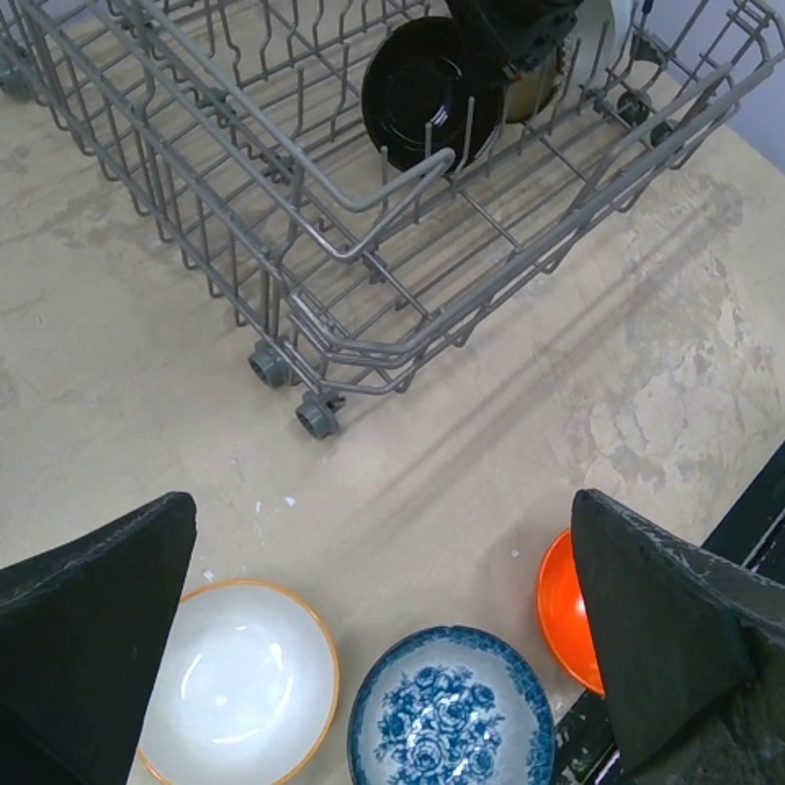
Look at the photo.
Is the target, the bright orange-red bowl at (560,601), left or right of where the fingers are? Answer in a sentence.
Answer:
With the gripper as reference, the bright orange-red bowl at (560,601) sits to the right.
depth of the white bowl at (247,686)
Answer in a sentence.
Answer:
The z-distance from the camera to the white bowl at (247,686) is 37.9 centimetres.
How far left or right of the fingertips is the blue-and-white patterned bowl at (450,710)? Answer in a sentence.
Answer:
The sideways correction needed to align the end effector with the blue-and-white patterned bowl at (450,710) is 3.0 centimetres to the right.
How far does the hand need to go straight ahead to be even with the bright orange-red bowl at (560,601)? Answer in a sentence.
Answer:
The remaining forward travel before the fingers are even with the bright orange-red bowl at (560,601) is 10.5 centimetres.
Quick check: fingertips to the blue-and-white patterned bowl at (450,710), along the approach axis, how far? Answer in a sentence.
Answer:
Along the tool axis, the blue-and-white patterned bowl at (450,710) sits beyond the tool tip by 4.2 centimetres.
